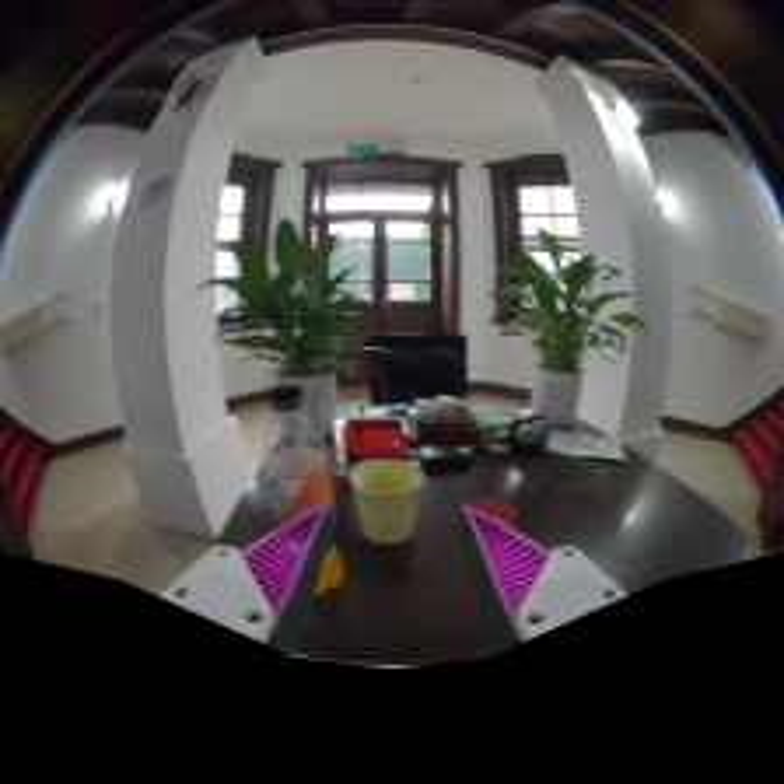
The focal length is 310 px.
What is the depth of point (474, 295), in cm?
330.9
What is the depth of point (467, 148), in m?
2.770
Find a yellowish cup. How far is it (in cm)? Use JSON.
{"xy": [386, 516], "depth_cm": 38.7}
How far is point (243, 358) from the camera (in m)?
3.252
